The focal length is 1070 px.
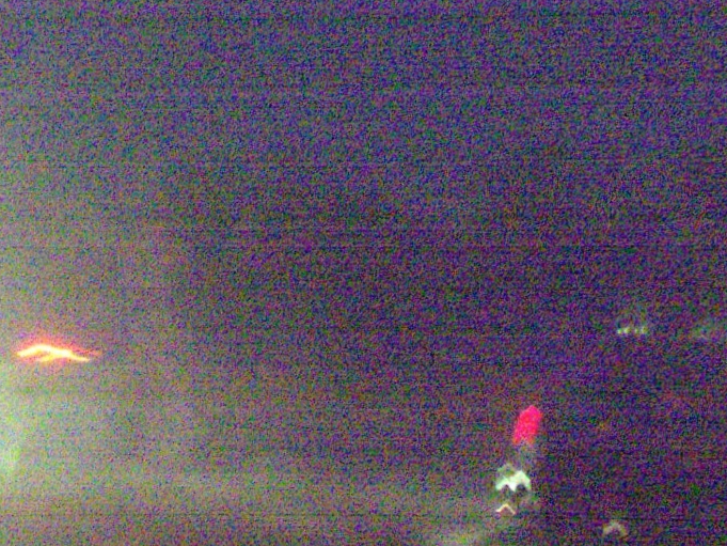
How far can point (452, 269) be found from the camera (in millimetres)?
52243

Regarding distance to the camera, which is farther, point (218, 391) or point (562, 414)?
point (218, 391)

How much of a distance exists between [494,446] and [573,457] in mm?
511

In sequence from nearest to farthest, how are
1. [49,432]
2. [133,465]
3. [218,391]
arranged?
[133,465], [49,432], [218,391]

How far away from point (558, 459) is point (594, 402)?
410 mm

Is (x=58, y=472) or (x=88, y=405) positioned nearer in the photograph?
(x=58, y=472)

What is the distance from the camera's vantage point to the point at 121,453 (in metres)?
12.4

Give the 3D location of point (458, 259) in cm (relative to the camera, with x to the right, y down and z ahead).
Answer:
(437, -60, 5155)

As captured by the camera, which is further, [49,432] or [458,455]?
[49,432]

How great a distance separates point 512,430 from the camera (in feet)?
22.9

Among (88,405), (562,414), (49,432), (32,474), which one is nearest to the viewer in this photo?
(562,414)

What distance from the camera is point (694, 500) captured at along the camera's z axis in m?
6.46

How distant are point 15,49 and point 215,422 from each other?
1475 centimetres

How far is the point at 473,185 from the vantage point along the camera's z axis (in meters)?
61.7

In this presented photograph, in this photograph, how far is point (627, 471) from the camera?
6.59 m

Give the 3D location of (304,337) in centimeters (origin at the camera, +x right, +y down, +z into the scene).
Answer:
(-321, 335, 5713)

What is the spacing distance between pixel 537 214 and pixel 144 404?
46.2 metres

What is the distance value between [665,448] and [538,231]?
57194mm

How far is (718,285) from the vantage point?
153ft

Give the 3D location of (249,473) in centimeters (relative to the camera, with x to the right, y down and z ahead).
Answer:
(-116, 198, 1068)

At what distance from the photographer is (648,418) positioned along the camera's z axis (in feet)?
21.8

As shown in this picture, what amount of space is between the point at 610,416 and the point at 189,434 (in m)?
9.24

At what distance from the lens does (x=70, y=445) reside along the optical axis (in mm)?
13387
